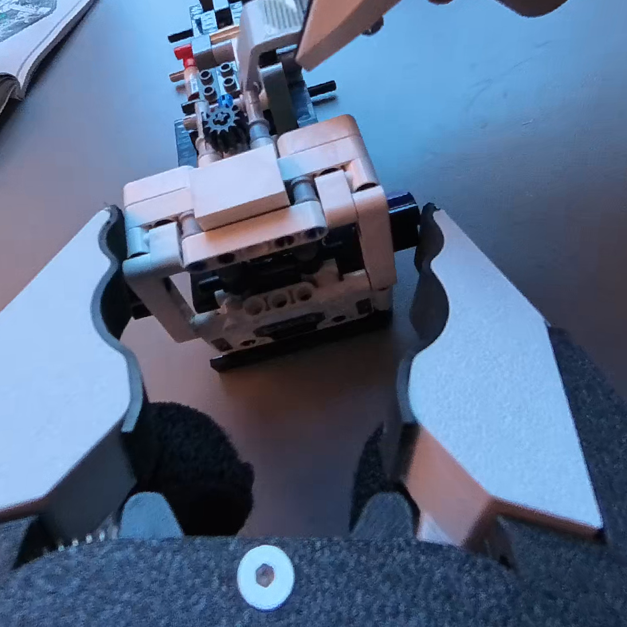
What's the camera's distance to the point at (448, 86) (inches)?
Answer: The depth is 8.0 in.
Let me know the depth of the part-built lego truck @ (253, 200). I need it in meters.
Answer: 0.110 m, roughly.
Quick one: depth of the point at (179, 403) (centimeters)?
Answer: 16.9 cm from the camera.
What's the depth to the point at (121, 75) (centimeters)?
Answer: The depth is 23.7 cm.
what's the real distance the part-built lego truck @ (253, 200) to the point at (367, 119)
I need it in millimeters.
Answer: approx 117 mm
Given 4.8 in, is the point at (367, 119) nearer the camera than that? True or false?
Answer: False
